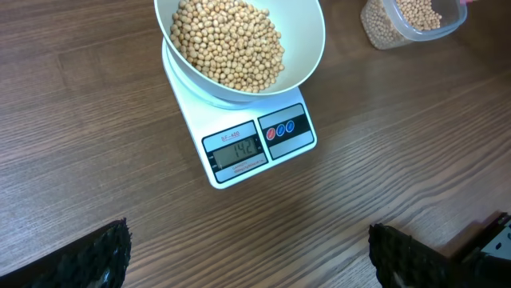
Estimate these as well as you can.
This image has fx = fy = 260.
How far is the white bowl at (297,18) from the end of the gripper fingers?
27.3 cm
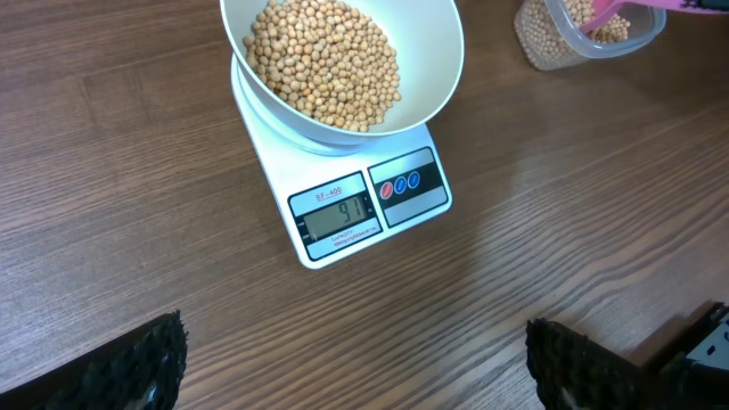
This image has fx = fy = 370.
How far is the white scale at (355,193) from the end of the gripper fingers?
21.8 cm
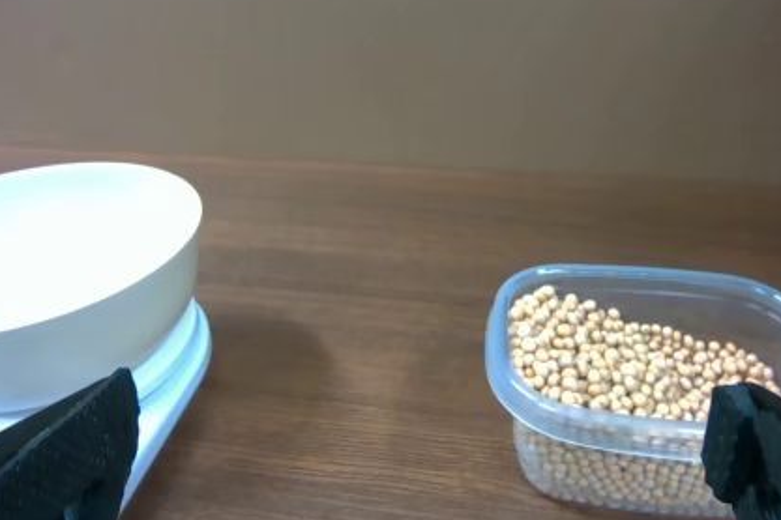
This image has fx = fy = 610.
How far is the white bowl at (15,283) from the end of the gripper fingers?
35.8 cm
